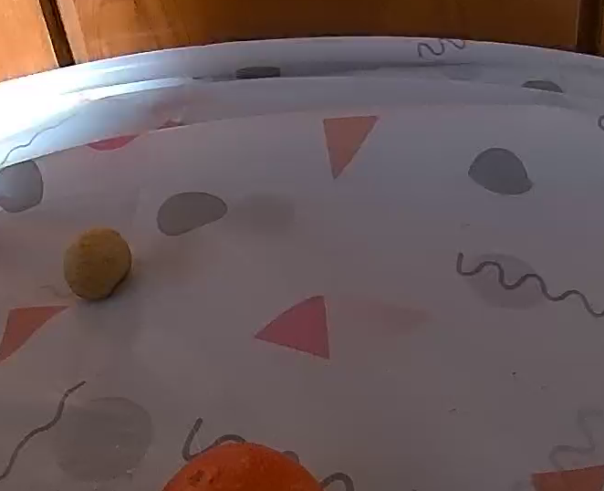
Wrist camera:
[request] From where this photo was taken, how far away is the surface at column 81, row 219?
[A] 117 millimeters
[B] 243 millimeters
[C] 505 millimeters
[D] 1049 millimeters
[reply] B
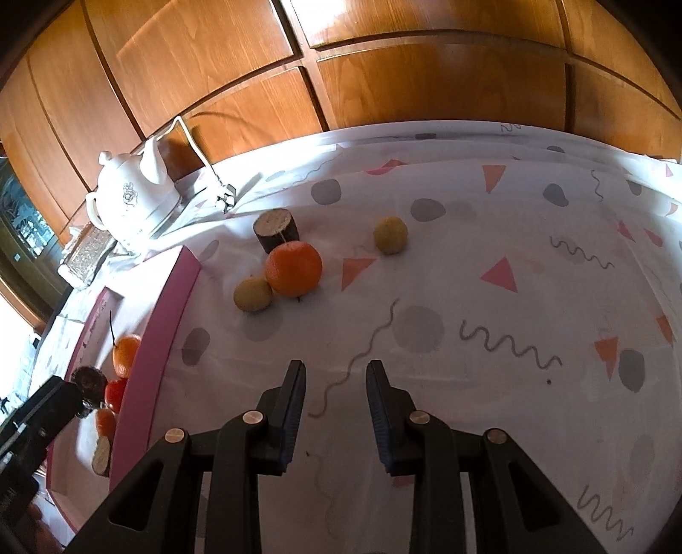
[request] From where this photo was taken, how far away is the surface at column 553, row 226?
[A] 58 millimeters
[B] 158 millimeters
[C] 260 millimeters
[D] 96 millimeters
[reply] B
